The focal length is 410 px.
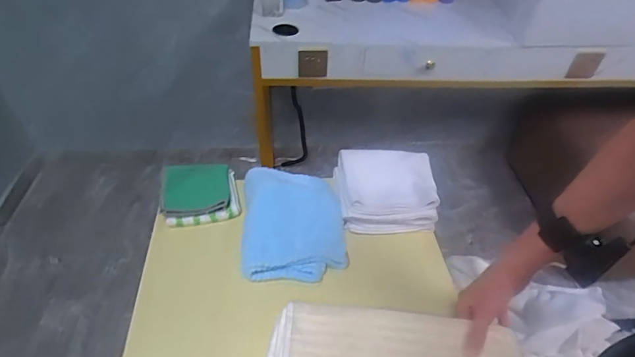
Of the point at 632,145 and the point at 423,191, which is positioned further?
the point at 423,191

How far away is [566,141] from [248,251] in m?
1.89

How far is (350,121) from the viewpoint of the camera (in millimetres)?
1887

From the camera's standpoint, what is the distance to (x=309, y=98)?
5.595ft

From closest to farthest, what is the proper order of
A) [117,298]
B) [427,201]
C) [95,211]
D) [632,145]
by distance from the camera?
[632,145]
[427,201]
[117,298]
[95,211]

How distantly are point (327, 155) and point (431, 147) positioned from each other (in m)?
0.51

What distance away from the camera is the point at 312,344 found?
54.1cm

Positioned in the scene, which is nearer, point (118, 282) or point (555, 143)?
point (118, 282)

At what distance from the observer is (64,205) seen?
1807mm

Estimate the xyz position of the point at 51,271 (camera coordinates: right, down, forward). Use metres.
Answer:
(-0.992, 0.345, 1.525)

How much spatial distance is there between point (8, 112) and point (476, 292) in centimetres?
184.3

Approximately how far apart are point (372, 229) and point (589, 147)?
1706 millimetres

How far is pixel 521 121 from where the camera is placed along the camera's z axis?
2.01 metres

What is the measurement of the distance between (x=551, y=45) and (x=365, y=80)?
576 millimetres

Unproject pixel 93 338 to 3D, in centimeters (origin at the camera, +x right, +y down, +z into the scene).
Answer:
(-74.4, 53.2, 135.9)

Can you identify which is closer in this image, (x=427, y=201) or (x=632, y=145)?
(x=632, y=145)

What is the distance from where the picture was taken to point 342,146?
1957 millimetres

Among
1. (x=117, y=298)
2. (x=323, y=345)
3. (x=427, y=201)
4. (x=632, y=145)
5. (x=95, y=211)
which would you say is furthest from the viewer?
(x=95, y=211)

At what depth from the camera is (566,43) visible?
4.105 feet

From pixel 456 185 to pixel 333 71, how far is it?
980mm

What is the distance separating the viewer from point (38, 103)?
5.409 feet

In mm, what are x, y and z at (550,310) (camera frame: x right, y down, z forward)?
(488, 277, 859)

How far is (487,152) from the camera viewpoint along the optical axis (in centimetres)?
200.0
